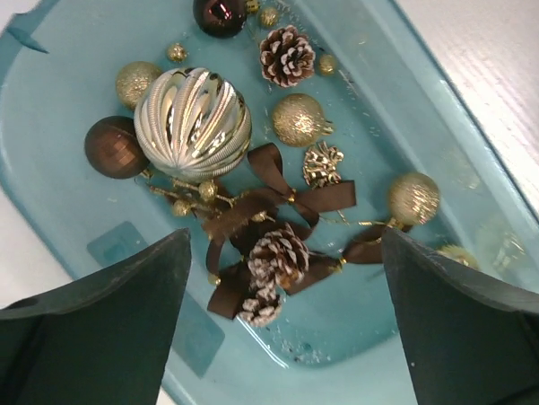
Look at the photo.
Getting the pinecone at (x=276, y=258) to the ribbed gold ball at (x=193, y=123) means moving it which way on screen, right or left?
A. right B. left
B
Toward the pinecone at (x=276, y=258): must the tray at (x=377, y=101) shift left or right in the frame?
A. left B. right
A
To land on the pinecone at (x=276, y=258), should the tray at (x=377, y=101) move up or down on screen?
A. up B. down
B
